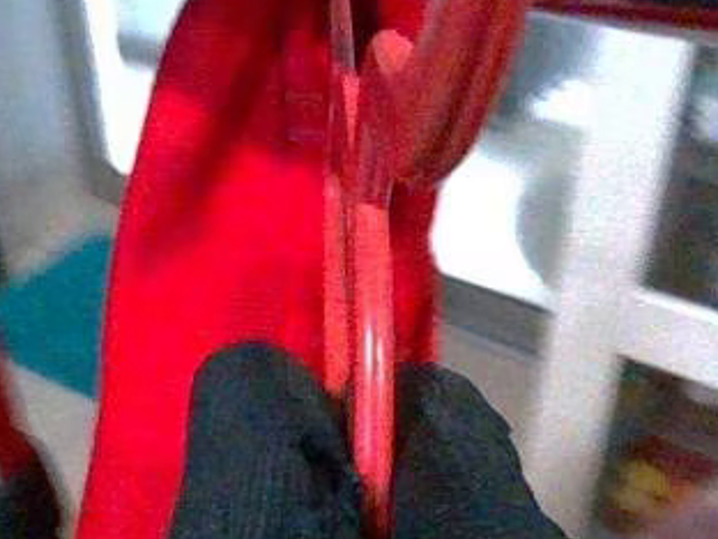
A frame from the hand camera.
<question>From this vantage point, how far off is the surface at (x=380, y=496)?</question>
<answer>around 7.4 cm</answer>
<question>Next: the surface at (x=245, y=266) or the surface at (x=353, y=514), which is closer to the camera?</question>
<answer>the surface at (x=353, y=514)</answer>
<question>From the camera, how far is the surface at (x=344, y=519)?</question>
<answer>around 6.5 cm</answer>
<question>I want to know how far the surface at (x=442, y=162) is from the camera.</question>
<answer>around 7.0 cm</answer>
